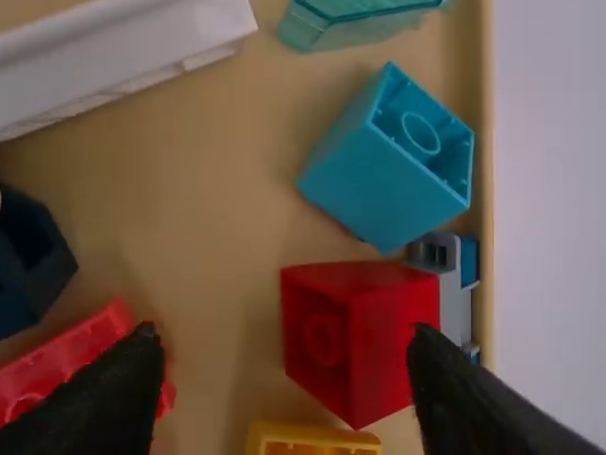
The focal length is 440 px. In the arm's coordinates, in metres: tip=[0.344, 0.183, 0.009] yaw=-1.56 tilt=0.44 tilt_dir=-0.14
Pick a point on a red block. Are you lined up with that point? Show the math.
Red block: at (368, 325)
Spot straight below the gripper: (274, 302)
Offset right in the image ~ 0.021 m
Offset up in the image ~ 0.002 m
Image right, in the arm's axes = (cos(yaw), sin(yaw)) = (cos(-1.56), sin(-1.56)) = (0.011, -1.000)
Image up, in the arm's axes = (-sin(yaw), cos(yaw)) = (1.000, 0.011)
Move = offset right * image right + offset up * image up = 0.021 * (0.011, -1.000) + 0.002 * (1.000, 0.011) = (0.002, -0.021) m
Target = tip + move = (0.344, 0.183) + (0.002, -0.021) = (0.346, 0.162) m
Distance to move = sqrt(0.002**2 + (-0.021)**2) = 0.021 m
Lined up (within 0.02 m)? 0.021 >= 0.02, so no
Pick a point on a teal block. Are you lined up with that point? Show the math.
Teal block: at (390, 166)
Spot straight below the gripper: (274, 302)
Offset right in the image ~ 0.025 m
Offset up in the image ~ 0.039 m
Image right, in the arm's axes = (cos(yaw), sin(yaw)) = (cos(-1.56), sin(-1.56)) = (0.011, -1.000)
Image up, in the arm's axes = (-sin(yaw), cos(yaw)) = (1.000, 0.011)
Move = offset right * image right + offset up * image up = 0.025 * (0.011, -1.000) + 0.039 * (1.000, 0.011) = (0.039, -0.025) m
Target = tip + move = (0.344, 0.183) + (0.039, -0.025) = (0.383, 0.158) m
Distance to move = sqrt(0.039**2 + (-0.025)**2) = 0.046 m
Lined up (within 0.02 m)? 0.046 >= 0.02, so no
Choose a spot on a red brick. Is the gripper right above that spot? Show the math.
Red brick: at (34, 388)
Spot straight below the gripper: (274, 302)
Offset right in the image ~ -0.062 m
Offset up in the image ~ -0.017 m
Image right, in the arm's axes = (cos(yaw), sin(yaw)) = (cos(-1.56), sin(-1.56)) = (0.011, -1.000)
Image up, in the arm's axes = (-sin(yaw), cos(yaw)) = (1.000, 0.011)
Move = offset right * image right + offset up * image up = -0.062 * (0.011, -1.000) + (-0.017) * (1.000, 0.011) = (-0.018, 0.062) m
Target = tip + move = (0.344, 0.183) + (-0.018, 0.062) = (0.326, 0.245) m
Distance to move = sqrt((-0.018)**2 + 0.062**2) = 0.065 m
Lined up (within 0.02 m)? 0.065 >= 0.02, so no
